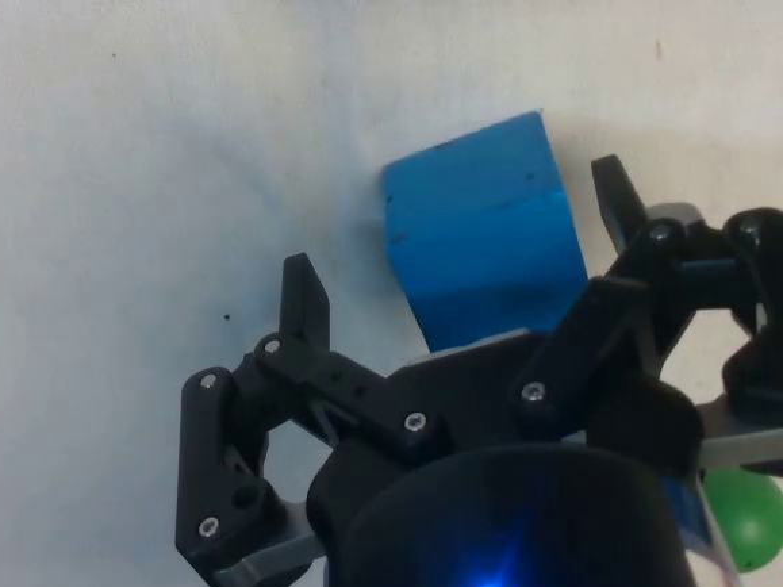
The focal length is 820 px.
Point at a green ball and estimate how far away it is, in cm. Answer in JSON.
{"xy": [745, 499], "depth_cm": 31.4}
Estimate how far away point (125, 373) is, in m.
0.325
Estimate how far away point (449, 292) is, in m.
0.232
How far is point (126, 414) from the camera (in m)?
0.339
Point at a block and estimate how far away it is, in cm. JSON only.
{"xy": [483, 253], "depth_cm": 22.3}
